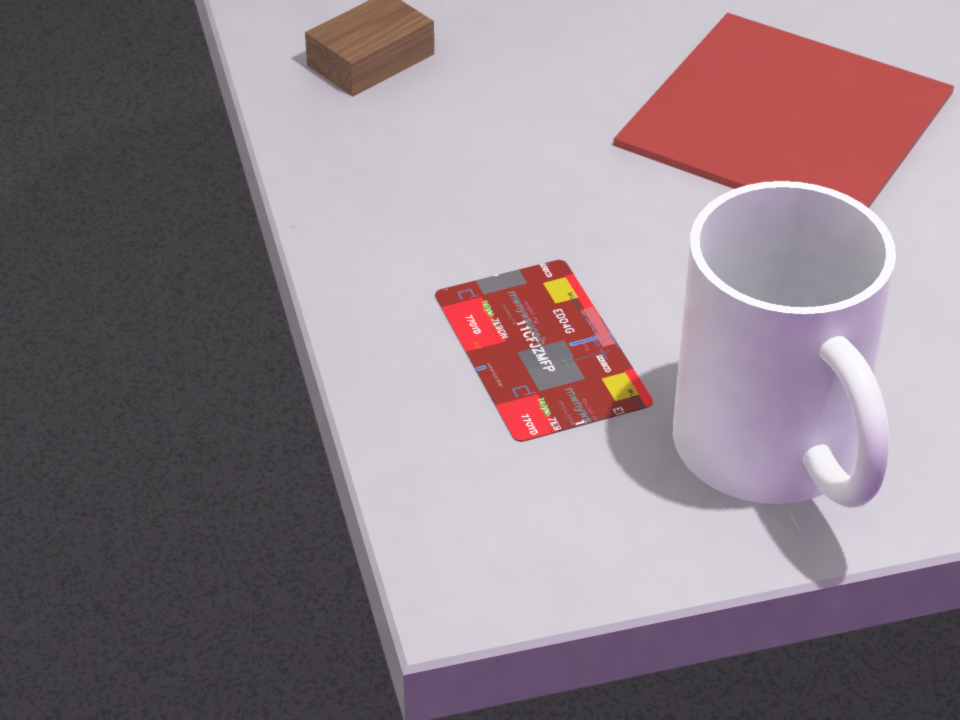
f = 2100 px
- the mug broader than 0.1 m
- nope
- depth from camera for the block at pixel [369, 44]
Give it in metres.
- 0.888 m
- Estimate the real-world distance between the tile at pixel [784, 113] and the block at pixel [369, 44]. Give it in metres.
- 0.177 m
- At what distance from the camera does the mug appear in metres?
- 0.674 m
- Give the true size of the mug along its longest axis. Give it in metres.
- 0.109 m
